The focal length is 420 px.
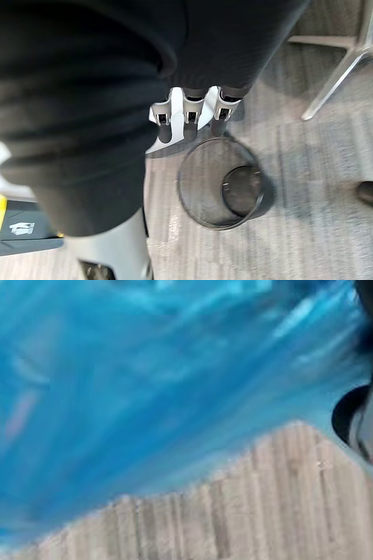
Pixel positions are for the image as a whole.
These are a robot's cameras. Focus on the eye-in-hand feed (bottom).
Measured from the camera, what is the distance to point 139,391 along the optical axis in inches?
4.55

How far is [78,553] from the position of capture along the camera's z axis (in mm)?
601

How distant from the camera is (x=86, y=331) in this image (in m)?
0.111

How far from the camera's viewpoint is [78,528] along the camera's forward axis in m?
0.603

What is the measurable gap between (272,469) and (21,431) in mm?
649

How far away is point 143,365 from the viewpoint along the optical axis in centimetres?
11.2

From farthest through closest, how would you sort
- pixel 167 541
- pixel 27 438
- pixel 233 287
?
1. pixel 167 541
2. pixel 27 438
3. pixel 233 287

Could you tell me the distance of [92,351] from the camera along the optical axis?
11.3cm

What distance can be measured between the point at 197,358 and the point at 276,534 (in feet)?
2.232

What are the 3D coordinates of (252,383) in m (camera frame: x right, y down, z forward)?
(0.019, -0.010, 0.117)

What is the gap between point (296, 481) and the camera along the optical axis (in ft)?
2.507

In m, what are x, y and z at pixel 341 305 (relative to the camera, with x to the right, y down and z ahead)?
(0.037, -0.027, 0.094)

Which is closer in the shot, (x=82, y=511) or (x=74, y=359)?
(x=74, y=359)

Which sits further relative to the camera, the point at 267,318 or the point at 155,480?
the point at 155,480

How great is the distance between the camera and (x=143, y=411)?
0.386ft

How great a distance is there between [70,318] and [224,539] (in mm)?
627

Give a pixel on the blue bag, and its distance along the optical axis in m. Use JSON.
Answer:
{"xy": [107, 367], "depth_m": 0.114}

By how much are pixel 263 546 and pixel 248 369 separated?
2.175ft
